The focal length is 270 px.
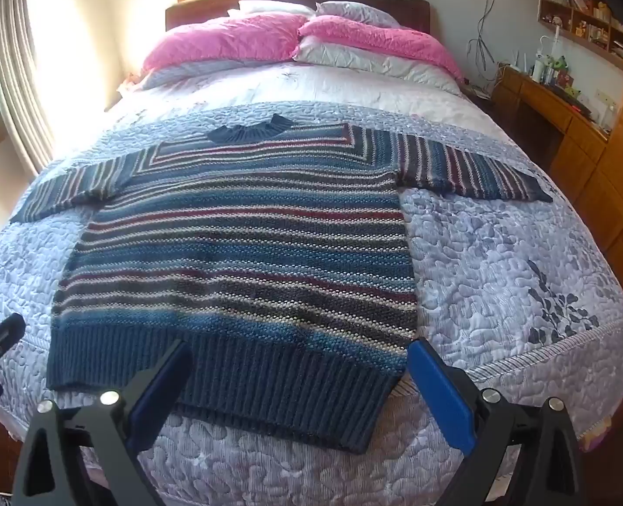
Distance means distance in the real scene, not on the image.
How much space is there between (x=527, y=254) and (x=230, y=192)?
466 mm

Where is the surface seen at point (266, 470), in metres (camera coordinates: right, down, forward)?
(-0.038, 0.194, 0.179)

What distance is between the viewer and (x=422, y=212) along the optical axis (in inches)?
14.15

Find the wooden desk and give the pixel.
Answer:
(553, 110)

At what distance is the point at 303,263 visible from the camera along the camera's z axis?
0.295 meters

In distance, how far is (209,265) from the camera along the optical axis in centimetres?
29.9

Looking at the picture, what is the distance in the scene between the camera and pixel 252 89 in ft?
2.211

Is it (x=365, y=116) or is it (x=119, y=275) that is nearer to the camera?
(x=119, y=275)

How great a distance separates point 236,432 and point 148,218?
12.64 inches

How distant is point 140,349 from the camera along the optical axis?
0.228 meters

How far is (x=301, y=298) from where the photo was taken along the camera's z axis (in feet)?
0.871

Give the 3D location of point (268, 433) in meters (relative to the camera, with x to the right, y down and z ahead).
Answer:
(-0.037, 0.158, 0.195)

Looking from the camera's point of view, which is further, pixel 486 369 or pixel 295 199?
pixel 295 199

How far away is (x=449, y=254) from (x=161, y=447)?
402mm

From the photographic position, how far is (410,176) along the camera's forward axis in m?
0.407

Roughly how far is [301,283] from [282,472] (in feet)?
0.628

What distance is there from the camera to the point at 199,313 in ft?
0.840
